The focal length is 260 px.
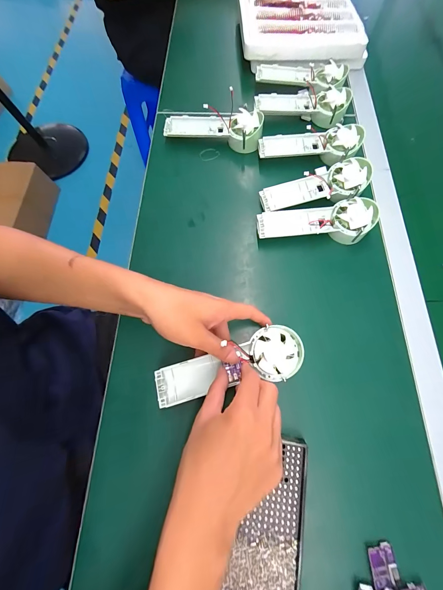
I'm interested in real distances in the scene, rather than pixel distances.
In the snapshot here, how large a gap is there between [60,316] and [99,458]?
0.24 meters

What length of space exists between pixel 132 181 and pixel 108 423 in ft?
5.03

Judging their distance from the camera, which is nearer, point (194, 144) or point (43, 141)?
point (194, 144)

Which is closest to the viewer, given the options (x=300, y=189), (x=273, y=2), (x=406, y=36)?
(x=300, y=189)

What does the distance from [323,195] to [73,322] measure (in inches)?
18.60

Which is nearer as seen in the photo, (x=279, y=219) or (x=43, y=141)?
(x=279, y=219)

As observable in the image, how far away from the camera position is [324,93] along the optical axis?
41.6 centimetres

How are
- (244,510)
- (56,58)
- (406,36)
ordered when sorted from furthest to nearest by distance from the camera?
(56,58) > (406,36) > (244,510)

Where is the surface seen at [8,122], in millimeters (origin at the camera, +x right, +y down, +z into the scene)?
(-1024, -863, 1276)

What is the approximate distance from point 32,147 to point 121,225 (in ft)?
1.92

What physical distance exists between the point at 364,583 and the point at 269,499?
0.12 m

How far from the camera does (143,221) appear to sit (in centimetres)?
42.2

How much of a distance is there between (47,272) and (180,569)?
11.17 inches

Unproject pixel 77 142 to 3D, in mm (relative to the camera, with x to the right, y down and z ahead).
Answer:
(-776, -865, 1412)

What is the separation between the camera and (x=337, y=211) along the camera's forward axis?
370 millimetres

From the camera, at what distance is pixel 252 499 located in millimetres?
245

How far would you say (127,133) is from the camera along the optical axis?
139.7 centimetres

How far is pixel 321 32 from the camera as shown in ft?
1.37

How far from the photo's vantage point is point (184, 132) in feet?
1.45

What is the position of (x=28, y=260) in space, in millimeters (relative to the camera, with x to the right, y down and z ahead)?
(-197, -42, 292)

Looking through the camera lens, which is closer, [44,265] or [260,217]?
[44,265]

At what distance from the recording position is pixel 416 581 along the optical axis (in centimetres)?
28.9

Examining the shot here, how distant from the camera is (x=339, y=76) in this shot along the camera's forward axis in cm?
42.2
